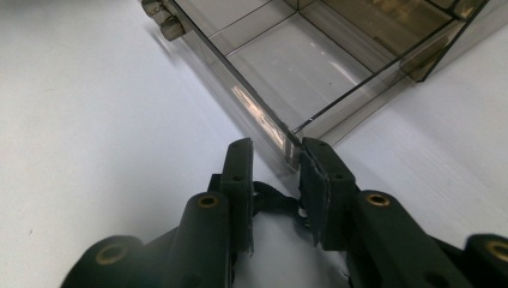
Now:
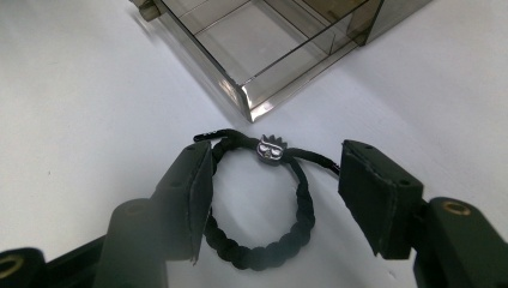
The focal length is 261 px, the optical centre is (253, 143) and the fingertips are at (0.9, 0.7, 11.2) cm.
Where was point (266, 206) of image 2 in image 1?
out of view
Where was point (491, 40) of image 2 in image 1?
out of view
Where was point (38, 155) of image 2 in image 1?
[20, 207]
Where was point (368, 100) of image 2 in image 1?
[431, 152]
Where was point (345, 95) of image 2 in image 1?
[401, 144]
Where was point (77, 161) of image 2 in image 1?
[67, 217]
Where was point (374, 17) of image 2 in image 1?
[444, 50]
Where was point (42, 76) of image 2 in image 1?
[35, 105]
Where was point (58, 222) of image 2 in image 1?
out of view
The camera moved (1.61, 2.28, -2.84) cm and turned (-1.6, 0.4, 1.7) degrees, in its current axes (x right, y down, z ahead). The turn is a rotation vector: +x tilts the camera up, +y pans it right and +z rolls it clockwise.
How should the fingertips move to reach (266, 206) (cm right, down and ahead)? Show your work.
Match in image 1: out of view, so can't triangulate
Estimated depth ≈ 12.9 cm
Right of the camera = (x - centre x) * depth / focal length = (266 - 253) * 12.9 / 261 = 0.6 cm
Down from the camera = (y - centre y) * depth / focal length = (206 - 143) * 12.9 / 261 = 3.1 cm
From the fingertips = (right, down, depth) - fingertips = (0.6, 3.1, 12.9) - (0.9, 0.7, 11.2) = (-0.3, 2.4, 1.7) cm
Between the fingers? no
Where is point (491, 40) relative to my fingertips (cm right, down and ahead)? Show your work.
Match in image 1: out of view, so can't triangulate
Estimated depth ≈ 16.0 cm
Right of the camera = (x - centre x) * depth / focal length = (491 - 253) * 16.0 / 261 = 14.6 cm
Down from the camera = (y - centre y) * depth / focal length = (40 - 143) * 16.0 / 261 = -6.3 cm
From the fingertips = (right, down, depth) - fingertips = (14.6, -6.3, 16.0) - (0.9, 0.7, 11.2) = (13.7, -7.0, 4.8) cm
Between the fingers? no
